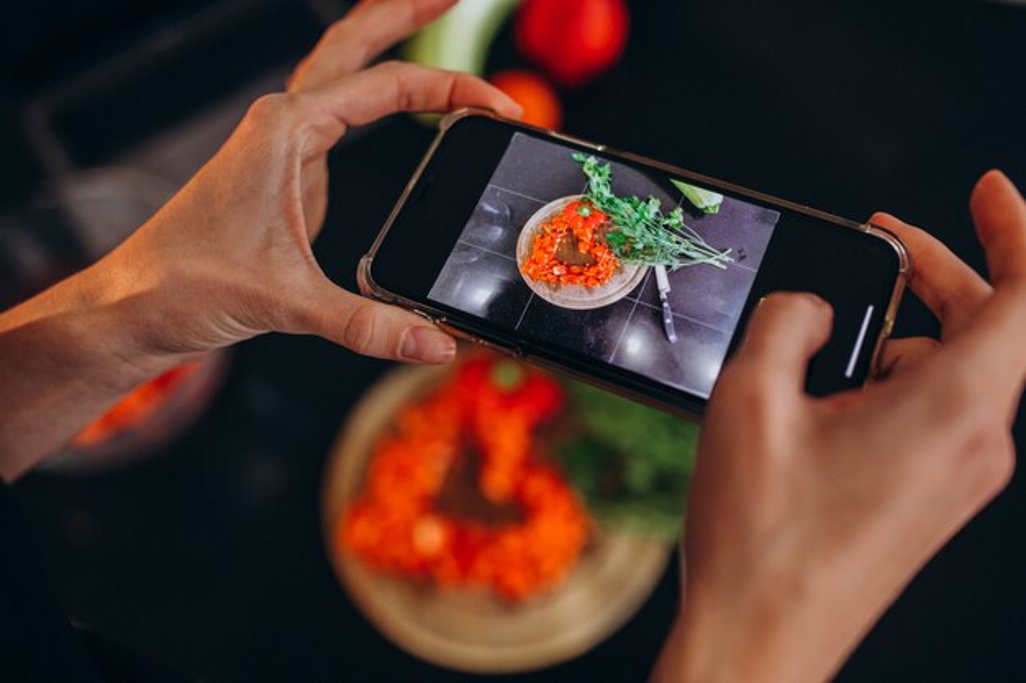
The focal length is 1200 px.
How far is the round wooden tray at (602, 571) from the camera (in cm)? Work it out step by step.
Edges: (353, 410), (625, 624)
Real size ≈ 15.0 cm
Size in pixels = √((625 − 353)² + (624 − 410)²) = 346 px
Depth = focal length × real size / size in pixels = 1200 × 15.0 / 346 = 52.0 cm
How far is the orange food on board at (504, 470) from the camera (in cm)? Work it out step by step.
Edges: (335, 530), (592, 530)
Real size ≈ 11.5 cm
Size in pixels = 592 − 335 = 257 px
Depth = focal length × real size / size in pixels = 1200 × 11.5 / 257 = 53.7 cm
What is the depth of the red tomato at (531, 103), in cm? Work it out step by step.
Edges: (506, 70), (558, 129)
Real size ≈ 3.8 cm
Size in pixels = √((558 − 506)² + (129 − 70)²) = 79 px
Depth = focal length × real size / size in pixels = 1200 × 3.8 / 79 = 57.7 cm
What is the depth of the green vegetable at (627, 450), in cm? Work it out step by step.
Edges: (557, 444), (690, 481)
Real size ≈ 6.1 cm
Size in pixels = √((690 − 557)² + (481 − 444)²) = 138 px
Depth = focal length × real size / size in pixels = 1200 × 6.1 / 138 = 53.0 cm
